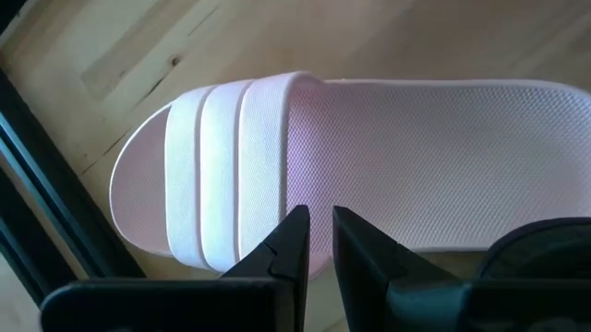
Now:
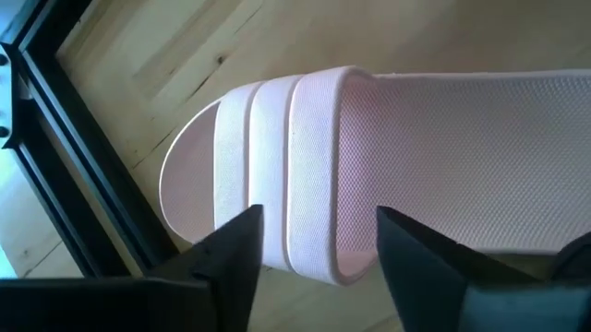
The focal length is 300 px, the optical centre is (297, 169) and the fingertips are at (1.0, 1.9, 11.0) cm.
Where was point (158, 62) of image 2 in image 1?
[108, 62]
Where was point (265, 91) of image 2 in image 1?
[216, 97]
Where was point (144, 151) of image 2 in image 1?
[95, 155]
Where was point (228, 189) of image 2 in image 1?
[180, 195]
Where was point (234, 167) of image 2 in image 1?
[185, 172]
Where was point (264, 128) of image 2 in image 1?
[215, 134]
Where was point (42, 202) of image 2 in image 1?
out of view
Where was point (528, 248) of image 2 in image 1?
[465, 245]
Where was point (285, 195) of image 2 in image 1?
[236, 200]
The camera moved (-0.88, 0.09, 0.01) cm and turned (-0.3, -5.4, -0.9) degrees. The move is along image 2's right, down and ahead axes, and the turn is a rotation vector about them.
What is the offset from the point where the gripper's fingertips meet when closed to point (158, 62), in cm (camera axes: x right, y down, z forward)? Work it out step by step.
Match in image 1: (108, 62)
Lens distortion: small, but there's too little parallax to triangulate reliably
Estimated depth ≈ 21.3 cm
Right of the camera ≈ -10.0 cm
Down from the camera ≈ -7.7 cm
Offset = (right, down, depth) − fingertips = (-10.0, -7.7, 21.3) − (1.0, 1.9, 11.0) = (-11.0, -9.6, 10.3) cm
Between the fingers? no
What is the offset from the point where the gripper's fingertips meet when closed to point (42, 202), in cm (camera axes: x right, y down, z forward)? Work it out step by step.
Match in image 1: out of view, so can't triangulate
Estimated depth ≈ 24.9 cm
Right of the camera ≈ -21.5 cm
Down from the camera ≈ 2.8 cm
Offset = (right, down, depth) − fingertips = (-21.5, 2.8, 24.9) − (1.0, 1.9, 11.0) = (-22.5, 0.9, 13.9) cm
Between the fingers? no
